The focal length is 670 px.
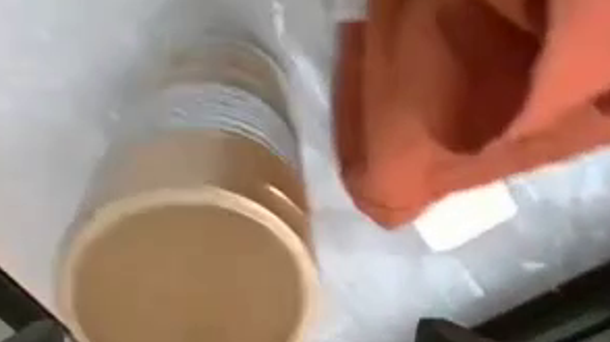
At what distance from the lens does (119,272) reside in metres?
0.143

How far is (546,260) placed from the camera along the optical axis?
28.5 cm

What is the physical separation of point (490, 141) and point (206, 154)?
0.256 ft

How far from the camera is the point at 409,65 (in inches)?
7.62

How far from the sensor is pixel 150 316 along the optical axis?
0.149 metres

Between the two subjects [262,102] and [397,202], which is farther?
[397,202]

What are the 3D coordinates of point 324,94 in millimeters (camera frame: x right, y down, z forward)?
(6, -27, 247)

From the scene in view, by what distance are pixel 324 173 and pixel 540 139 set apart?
0.241ft

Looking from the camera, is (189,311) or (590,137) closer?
(189,311)

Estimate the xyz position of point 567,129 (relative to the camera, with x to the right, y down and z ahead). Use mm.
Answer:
(79, -12, 227)

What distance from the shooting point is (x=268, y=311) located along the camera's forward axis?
15.0 cm

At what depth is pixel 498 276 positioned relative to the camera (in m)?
0.288

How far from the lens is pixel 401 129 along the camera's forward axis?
20.6cm

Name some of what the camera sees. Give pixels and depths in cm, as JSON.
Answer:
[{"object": "upright tan-lidded spice jar", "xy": [191, 280], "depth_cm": 14.6}]

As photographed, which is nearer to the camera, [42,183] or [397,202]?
[397,202]

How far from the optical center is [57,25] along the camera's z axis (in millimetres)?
228

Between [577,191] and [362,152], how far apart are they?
0.093 meters

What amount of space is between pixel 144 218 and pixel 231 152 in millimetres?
25
